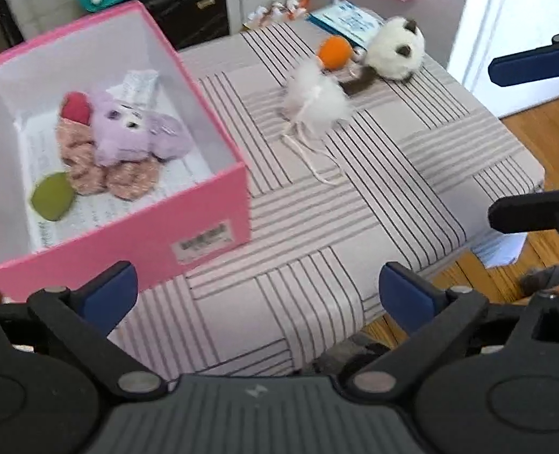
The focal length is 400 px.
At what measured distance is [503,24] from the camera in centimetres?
89.8

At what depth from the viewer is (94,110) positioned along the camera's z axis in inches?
13.76

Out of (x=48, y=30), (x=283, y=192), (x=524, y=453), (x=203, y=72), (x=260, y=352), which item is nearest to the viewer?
(x=524, y=453)

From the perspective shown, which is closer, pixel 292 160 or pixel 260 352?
pixel 260 352

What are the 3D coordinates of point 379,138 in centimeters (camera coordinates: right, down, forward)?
(11.0, -9.5, 42.1)

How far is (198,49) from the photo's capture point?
0.504 meters

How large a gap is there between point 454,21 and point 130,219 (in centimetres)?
97.9

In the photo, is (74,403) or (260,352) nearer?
(74,403)

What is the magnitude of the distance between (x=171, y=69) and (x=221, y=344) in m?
0.258

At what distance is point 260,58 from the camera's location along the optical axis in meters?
0.494

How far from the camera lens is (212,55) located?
497 mm

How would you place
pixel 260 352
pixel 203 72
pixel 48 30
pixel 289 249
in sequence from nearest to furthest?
pixel 260 352 < pixel 289 249 < pixel 203 72 < pixel 48 30

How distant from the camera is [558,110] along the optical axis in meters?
1.352

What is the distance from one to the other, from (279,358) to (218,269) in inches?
3.68

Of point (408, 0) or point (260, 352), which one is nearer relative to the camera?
point (260, 352)

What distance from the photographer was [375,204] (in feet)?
1.239

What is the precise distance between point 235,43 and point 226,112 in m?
0.141

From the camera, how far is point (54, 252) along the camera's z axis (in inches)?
8.94

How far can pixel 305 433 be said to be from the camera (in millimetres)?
53

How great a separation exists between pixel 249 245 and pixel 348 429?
303 mm

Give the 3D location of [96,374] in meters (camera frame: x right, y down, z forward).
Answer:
(-0.032, 0.027, 0.063)

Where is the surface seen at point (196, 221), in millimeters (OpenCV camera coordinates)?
(-59, -3, 280)

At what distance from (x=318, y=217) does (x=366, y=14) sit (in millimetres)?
357
